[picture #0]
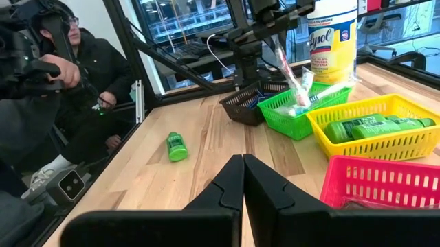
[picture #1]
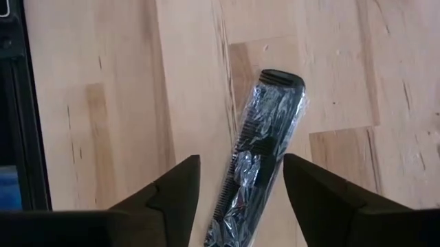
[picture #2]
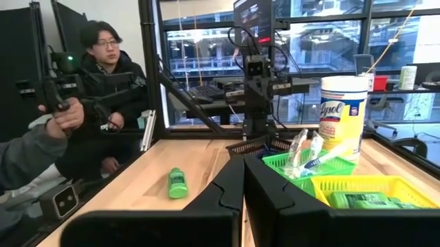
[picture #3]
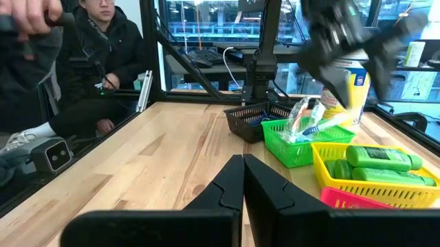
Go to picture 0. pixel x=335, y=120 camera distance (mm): 355
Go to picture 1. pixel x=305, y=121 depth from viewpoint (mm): 146
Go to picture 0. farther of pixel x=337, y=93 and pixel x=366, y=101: pixel x=337, y=93
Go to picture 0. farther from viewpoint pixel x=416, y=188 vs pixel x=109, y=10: pixel x=109, y=10
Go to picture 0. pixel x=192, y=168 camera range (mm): 425
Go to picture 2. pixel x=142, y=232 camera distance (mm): 35
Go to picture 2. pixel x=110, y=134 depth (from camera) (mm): 894
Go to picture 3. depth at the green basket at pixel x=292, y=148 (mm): 395
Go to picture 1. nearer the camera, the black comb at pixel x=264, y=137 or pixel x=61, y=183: black comb at pixel x=264, y=137
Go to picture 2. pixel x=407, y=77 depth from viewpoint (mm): 2433
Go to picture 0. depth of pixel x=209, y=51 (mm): 1212
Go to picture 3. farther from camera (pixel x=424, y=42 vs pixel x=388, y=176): pixel x=424, y=42
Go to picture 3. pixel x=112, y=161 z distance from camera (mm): 441
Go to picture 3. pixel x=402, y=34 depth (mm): 252
